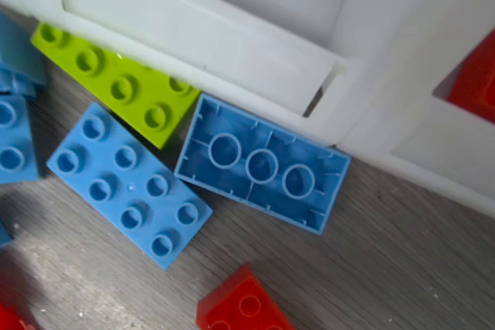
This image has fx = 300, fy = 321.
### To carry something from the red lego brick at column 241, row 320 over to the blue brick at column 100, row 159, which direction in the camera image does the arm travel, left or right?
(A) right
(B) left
B

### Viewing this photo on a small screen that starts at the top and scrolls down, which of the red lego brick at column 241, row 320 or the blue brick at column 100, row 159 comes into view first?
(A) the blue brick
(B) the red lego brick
A

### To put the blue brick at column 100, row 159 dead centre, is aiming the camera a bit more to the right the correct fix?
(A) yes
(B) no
B

